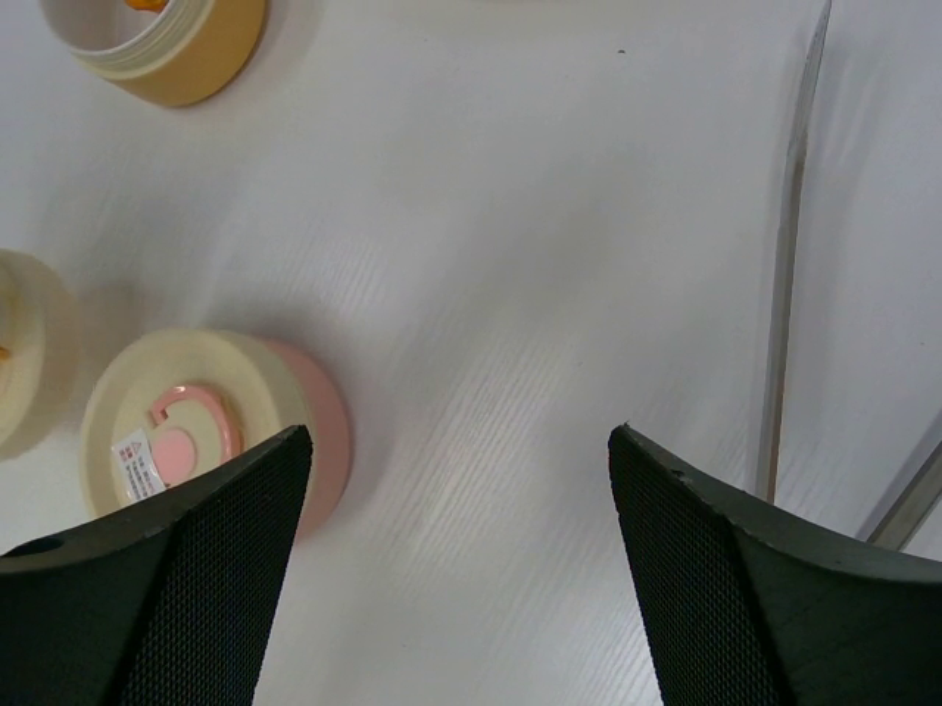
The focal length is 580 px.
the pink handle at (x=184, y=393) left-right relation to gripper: Left
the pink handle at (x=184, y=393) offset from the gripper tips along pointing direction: 7.1 cm
